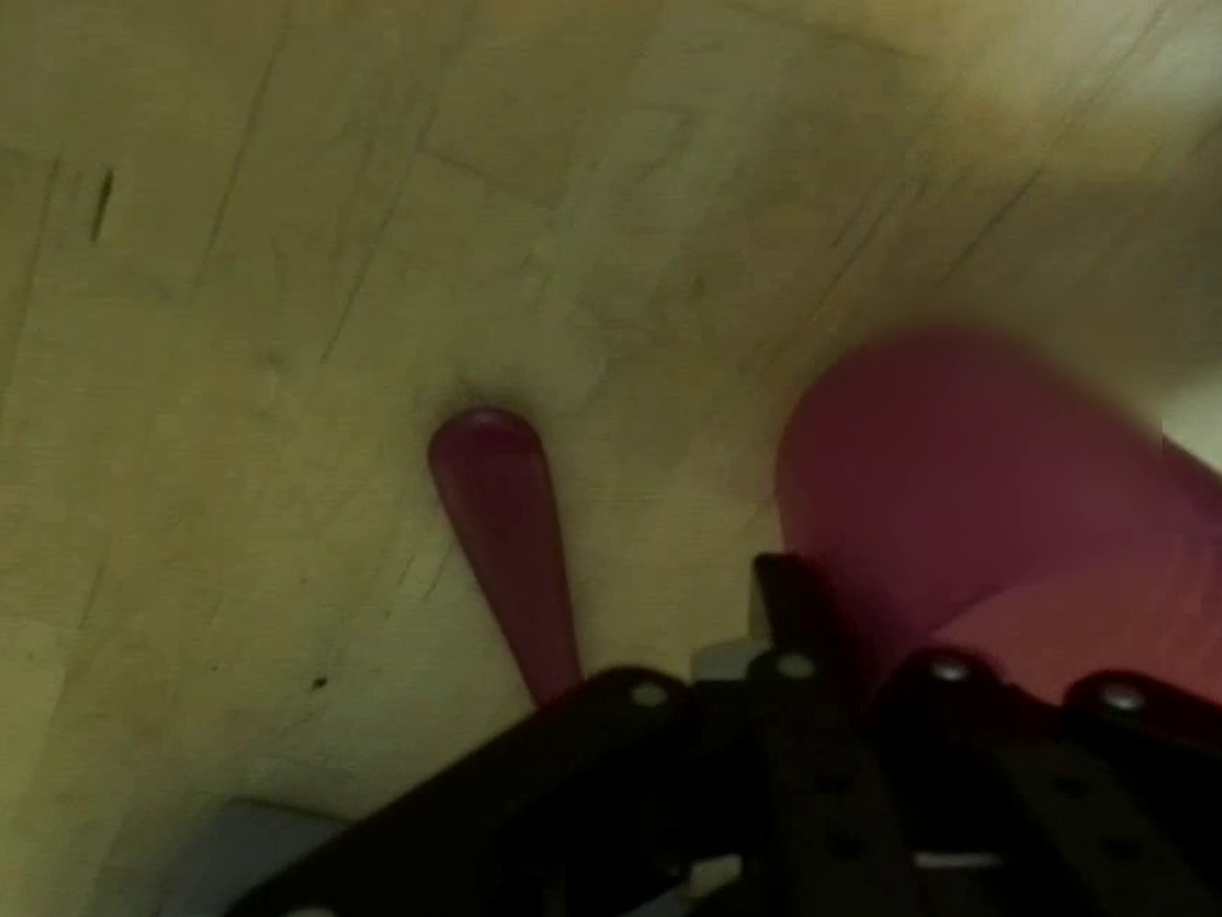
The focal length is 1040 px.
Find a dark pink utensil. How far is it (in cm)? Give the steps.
Pixel: (487, 459)
Endpoints: (472, 568), (561, 538)
Span in pixels = √((561 − 472)² + (568 − 538)²) = 94 px
Real span ≈ 1.9 cm
Distance = focal length × real span ÷ span in pixels = 1040 × 1.9 ÷ 94 = 21.0 cm
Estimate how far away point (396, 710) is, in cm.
24.9
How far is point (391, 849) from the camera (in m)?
0.094
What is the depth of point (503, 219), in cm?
17.0
